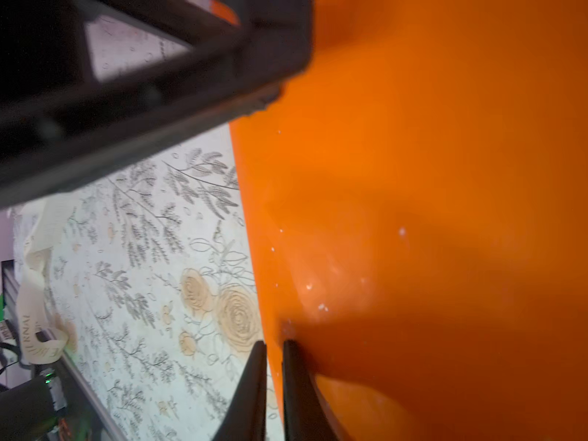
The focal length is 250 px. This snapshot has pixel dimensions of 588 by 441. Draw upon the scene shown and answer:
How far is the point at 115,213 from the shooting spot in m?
0.21

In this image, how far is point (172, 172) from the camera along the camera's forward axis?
16.7 cm

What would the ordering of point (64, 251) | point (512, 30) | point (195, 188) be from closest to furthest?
point (512, 30) < point (195, 188) < point (64, 251)

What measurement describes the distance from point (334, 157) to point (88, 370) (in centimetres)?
36.2

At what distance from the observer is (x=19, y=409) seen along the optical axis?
0.25 metres

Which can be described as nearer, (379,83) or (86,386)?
(379,83)

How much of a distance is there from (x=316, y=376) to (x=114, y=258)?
8.49 inches

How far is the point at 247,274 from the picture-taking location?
0.464ft

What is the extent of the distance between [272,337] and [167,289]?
11.5 cm

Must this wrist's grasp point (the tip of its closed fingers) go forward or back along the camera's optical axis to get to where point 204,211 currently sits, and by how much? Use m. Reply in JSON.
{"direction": "forward", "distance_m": 0.060}

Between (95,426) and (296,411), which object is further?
(95,426)

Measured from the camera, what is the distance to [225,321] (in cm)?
15.3

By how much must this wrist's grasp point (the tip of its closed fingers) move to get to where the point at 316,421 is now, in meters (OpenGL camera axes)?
(0.014, 0.003, 0.034)

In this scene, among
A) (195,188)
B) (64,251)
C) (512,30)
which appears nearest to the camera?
(512,30)

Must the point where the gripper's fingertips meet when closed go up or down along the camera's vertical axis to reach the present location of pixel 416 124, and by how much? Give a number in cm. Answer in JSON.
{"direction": "up", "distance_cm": 6.9}

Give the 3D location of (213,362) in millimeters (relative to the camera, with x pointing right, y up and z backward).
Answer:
(-53, -88, -161)

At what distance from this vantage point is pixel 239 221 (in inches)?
5.54

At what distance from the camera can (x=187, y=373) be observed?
17.6cm

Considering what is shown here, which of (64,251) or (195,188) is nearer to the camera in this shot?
(195,188)

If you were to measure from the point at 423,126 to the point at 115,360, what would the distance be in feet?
1.00

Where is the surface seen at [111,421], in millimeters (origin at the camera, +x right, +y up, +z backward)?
(-189, -195, -245)

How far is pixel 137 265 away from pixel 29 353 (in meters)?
0.23

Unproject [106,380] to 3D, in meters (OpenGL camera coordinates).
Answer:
(-0.196, -0.156, -0.245)

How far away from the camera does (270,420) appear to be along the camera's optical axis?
0.463 feet

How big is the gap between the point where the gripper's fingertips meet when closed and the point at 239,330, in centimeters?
6.0

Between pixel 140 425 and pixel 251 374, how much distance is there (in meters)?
0.23

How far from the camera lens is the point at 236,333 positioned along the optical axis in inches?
5.88
